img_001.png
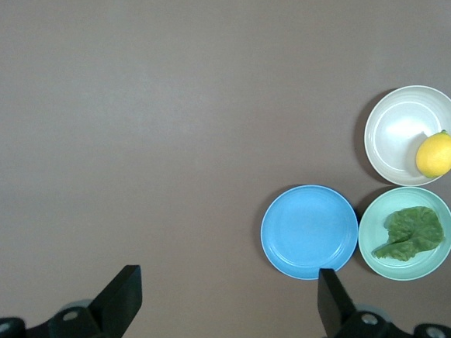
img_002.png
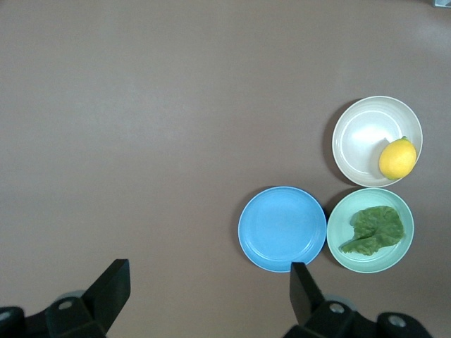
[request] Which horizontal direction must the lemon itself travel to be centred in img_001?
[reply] left
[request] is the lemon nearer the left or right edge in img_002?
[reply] right
